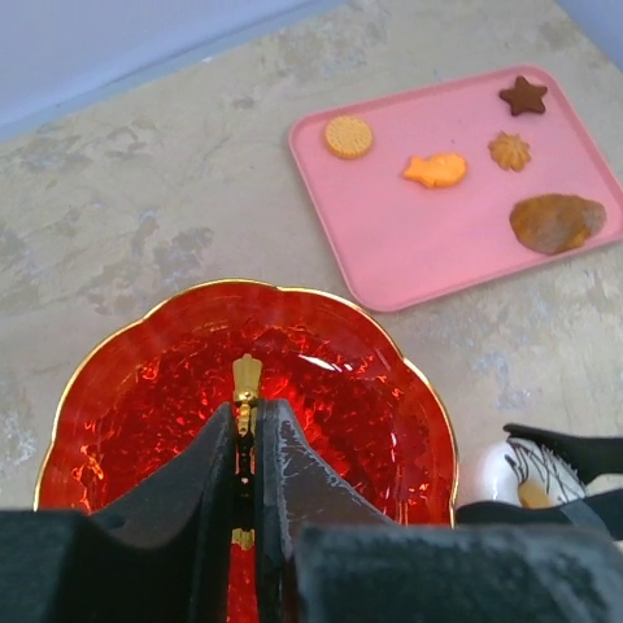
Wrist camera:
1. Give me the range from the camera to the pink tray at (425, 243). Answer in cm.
It's 52.9cm away.
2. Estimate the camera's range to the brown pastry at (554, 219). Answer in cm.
Around 53.2cm.
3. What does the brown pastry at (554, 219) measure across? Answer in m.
I'd estimate 0.059m.
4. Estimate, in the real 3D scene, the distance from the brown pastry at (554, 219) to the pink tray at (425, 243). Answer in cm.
I'd say 12.8cm.
